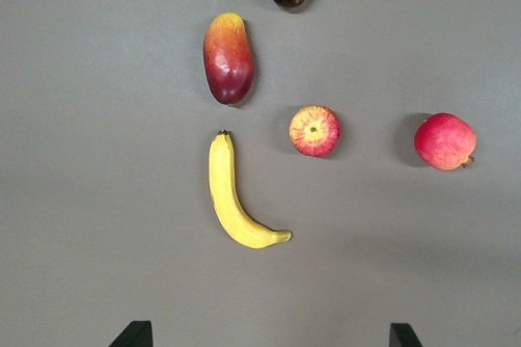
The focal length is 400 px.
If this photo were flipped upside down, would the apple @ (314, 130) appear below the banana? Yes
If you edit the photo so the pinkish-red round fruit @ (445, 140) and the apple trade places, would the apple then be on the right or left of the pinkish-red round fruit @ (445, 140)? Right
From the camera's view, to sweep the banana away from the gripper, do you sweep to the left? Yes
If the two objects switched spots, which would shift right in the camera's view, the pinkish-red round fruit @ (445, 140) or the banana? The banana
